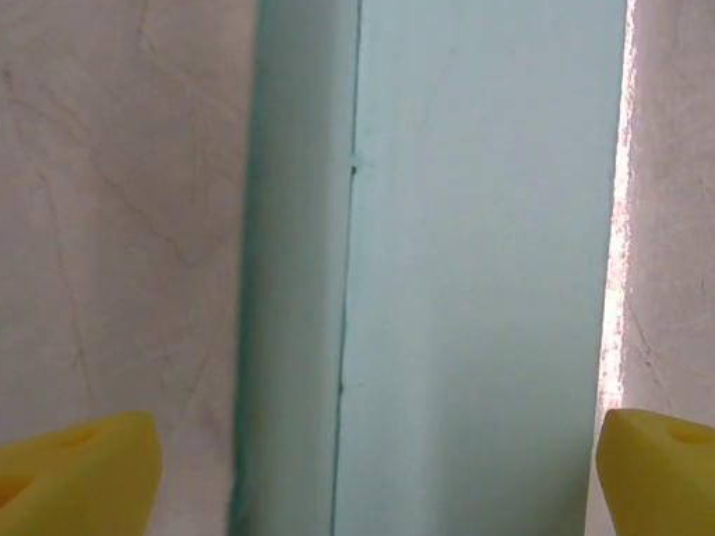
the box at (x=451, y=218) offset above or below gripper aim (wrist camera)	Up: 40 mm.
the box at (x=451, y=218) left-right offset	Right: 10 mm.
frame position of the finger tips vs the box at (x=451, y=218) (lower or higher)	Lower.
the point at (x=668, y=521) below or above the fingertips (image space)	Below.
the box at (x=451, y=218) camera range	77 mm.
